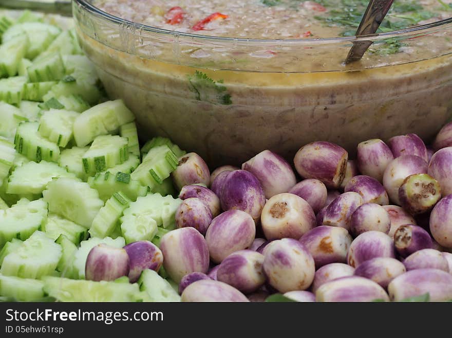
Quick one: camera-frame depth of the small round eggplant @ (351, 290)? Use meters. Its depth is about 0.494 meters.
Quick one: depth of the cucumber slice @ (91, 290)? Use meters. Its depth is about 0.514 meters.
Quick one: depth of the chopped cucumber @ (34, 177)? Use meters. Its depth is about 0.621 meters.
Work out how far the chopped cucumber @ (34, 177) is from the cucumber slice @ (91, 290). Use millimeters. Somewhere around 137 millimeters.
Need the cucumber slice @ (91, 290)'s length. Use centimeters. Roughly 6.0 centimeters at its longest.
